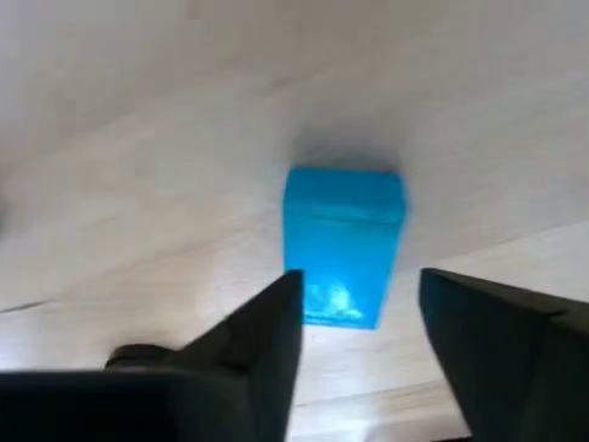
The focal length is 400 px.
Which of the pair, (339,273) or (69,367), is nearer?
(339,273)

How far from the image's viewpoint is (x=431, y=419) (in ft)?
0.795

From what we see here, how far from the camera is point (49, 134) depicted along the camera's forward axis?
0.121 meters

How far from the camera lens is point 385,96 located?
0.330 ft

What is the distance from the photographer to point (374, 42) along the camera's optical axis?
0.301ft

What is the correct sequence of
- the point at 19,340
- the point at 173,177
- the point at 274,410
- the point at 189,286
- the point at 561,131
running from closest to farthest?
the point at 274,410 < the point at 561,131 < the point at 173,177 < the point at 189,286 < the point at 19,340

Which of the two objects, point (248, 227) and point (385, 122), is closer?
point (385, 122)

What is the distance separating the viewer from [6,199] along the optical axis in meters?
0.142

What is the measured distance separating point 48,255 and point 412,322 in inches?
5.91

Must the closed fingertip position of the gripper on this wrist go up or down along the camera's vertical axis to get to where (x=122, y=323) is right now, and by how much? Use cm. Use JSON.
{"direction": "down", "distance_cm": 2.9}

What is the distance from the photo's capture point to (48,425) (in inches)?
1.45

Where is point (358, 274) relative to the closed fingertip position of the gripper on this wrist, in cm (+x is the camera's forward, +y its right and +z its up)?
(0.6, -0.2, 0.3)

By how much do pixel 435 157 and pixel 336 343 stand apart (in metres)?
0.109

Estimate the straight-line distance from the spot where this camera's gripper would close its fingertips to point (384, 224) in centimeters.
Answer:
1.9

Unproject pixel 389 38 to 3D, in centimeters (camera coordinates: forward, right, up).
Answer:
(9.1, 2.2, 4.3)

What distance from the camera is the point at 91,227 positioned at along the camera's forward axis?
0.147 m

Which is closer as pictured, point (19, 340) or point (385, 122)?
point (385, 122)

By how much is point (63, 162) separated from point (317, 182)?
79 millimetres

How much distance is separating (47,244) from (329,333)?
0.119 m

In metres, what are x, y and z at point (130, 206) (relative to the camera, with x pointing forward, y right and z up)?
(0.138, -0.054, 0.005)

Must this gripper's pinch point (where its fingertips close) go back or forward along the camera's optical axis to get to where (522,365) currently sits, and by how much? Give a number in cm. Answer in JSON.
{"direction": "back", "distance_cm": 4.8}

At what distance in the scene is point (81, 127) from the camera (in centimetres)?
11.8

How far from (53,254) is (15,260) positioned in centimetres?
1.8

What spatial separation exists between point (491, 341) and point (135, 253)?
129 millimetres

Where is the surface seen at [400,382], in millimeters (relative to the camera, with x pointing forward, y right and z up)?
(210, 58, -87)

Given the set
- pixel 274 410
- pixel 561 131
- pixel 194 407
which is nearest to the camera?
pixel 194 407

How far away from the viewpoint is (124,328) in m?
0.195
